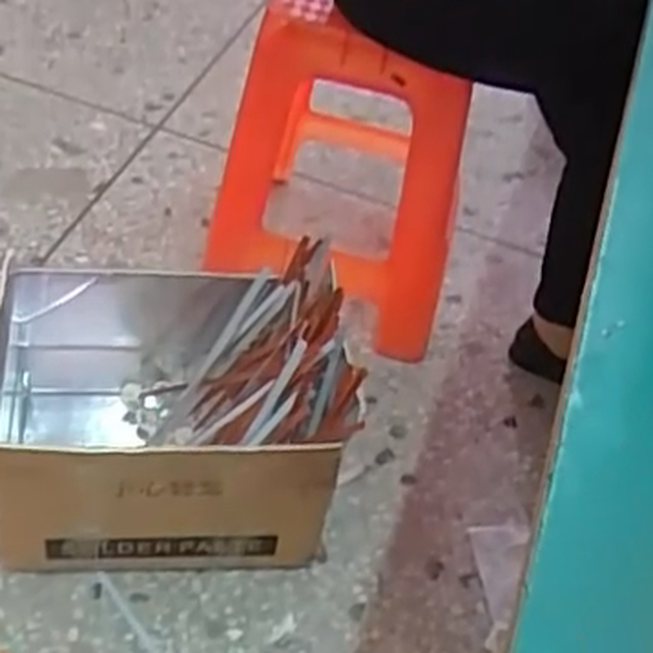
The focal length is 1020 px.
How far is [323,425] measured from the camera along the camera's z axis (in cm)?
106.6

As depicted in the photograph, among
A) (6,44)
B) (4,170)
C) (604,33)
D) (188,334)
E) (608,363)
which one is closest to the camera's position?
(608,363)

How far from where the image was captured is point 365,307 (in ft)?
4.717

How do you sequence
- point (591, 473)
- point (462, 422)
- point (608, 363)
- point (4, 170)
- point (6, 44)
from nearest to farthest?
1. point (591, 473)
2. point (608, 363)
3. point (462, 422)
4. point (4, 170)
5. point (6, 44)

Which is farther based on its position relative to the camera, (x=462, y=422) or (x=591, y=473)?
(x=462, y=422)

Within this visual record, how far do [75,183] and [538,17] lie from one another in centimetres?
79.7

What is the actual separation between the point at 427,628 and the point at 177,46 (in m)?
1.230

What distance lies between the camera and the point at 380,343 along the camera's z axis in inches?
57.80

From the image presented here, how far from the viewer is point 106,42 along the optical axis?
1832 mm

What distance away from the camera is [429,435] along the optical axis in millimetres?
1382

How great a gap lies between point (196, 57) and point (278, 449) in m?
1.079

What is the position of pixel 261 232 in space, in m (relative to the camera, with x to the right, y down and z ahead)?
(-0.089, -0.130, 1.405)

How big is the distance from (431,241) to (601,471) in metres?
0.937

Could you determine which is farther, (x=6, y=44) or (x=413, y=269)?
(x=6, y=44)

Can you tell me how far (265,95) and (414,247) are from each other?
0.283 meters

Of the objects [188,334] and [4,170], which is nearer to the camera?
[188,334]

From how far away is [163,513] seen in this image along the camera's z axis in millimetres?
1091

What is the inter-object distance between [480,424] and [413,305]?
0.188 meters

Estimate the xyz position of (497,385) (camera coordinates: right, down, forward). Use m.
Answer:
(0.244, 0.084, 1.454)

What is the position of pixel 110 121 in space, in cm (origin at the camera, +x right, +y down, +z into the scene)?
(-35.7, -33.9, 167.7)

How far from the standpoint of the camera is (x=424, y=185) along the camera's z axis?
1292 millimetres

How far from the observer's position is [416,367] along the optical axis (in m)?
1.461

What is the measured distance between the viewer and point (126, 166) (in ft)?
5.343
